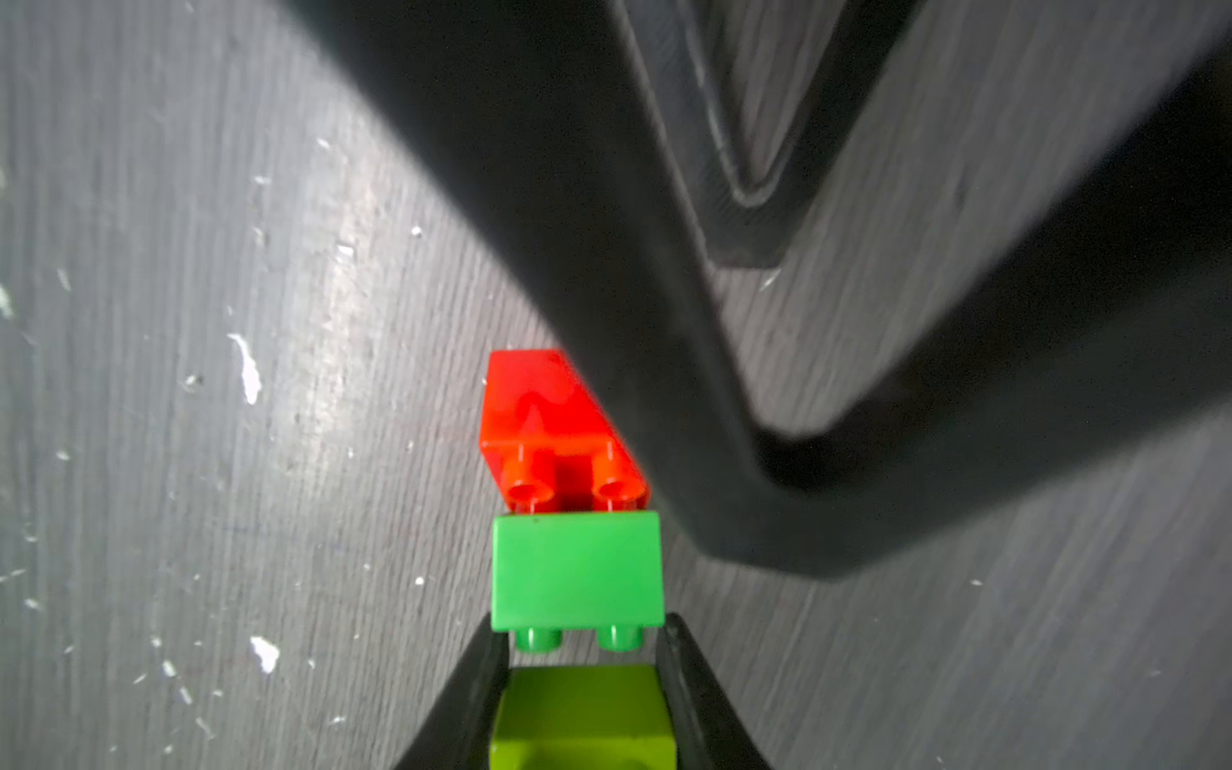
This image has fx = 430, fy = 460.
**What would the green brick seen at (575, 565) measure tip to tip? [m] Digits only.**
0.031

